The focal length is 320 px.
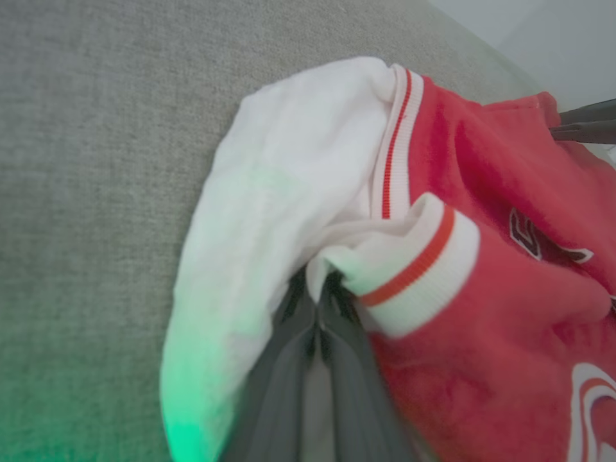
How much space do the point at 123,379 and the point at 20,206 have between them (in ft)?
0.166

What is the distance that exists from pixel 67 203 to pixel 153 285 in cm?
3.1

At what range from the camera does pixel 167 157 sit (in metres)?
0.099

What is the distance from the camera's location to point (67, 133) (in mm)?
90

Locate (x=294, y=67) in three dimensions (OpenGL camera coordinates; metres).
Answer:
(-0.006, 0.076, -0.143)

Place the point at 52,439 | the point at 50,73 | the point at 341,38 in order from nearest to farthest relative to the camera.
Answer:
1. the point at 52,439
2. the point at 50,73
3. the point at 341,38

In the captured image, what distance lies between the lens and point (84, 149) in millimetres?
91

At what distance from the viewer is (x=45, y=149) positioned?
0.087 metres

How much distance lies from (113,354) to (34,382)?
0.016m

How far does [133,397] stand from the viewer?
2.98 inches

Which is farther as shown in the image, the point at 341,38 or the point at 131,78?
the point at 341,38

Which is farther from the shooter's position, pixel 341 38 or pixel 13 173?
pixel 341 38

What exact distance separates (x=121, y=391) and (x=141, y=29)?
12.1 cm

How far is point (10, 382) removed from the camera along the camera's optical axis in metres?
0.068

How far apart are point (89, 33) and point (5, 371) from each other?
106 mm

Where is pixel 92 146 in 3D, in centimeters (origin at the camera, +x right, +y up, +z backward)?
(-6.3, 2.4, -9.2)

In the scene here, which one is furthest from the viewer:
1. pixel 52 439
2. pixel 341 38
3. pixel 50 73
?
pixel 341 38

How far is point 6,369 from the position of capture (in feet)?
0.224

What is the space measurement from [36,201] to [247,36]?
10.5cm

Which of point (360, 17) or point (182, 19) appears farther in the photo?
point (360, 17)

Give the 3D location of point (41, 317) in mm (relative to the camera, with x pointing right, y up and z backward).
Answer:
(-62, -20, -74)

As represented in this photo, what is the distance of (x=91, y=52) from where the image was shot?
10.4 centimetres

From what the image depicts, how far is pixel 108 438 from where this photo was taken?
0.072 metres
